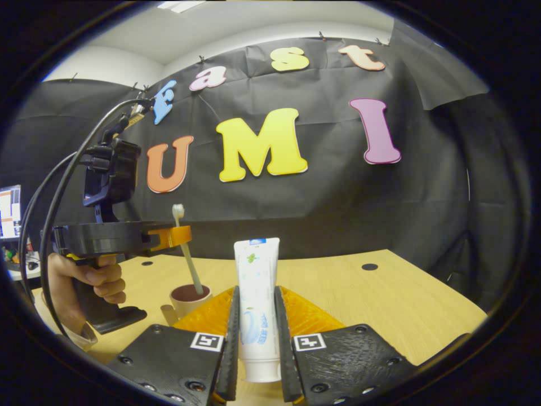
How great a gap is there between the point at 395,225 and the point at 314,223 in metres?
0.324

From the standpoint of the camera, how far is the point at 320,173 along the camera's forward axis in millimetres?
631

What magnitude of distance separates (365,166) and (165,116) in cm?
112.7

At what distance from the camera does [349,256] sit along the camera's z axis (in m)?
0.602

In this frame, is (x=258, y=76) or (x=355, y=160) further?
(x=258, y=76)

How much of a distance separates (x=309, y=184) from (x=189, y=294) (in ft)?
1.784

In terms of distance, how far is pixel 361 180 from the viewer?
584mm

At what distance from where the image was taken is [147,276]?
47.7cm

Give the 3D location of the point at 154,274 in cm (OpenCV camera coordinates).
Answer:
(-41.4, 29.0, 49.7)

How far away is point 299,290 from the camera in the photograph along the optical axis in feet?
1.331

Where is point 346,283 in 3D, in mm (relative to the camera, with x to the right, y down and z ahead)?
(202, 239, 401)

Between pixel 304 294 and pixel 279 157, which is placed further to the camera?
pixel 279 157

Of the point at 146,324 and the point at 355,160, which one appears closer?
the point at 146,324

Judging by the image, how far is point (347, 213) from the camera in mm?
611

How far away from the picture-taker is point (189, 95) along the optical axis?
822 millimetres

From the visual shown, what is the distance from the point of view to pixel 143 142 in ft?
2.885

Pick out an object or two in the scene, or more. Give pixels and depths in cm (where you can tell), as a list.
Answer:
- toothbrush (185,254)
- lit screen (7,211)
- beige cup (187,300)
- wooden desk (395,304): 25.0 cm
- white toothpaste tube (256,282): 12.7 cm

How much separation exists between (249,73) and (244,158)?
60.5 cm
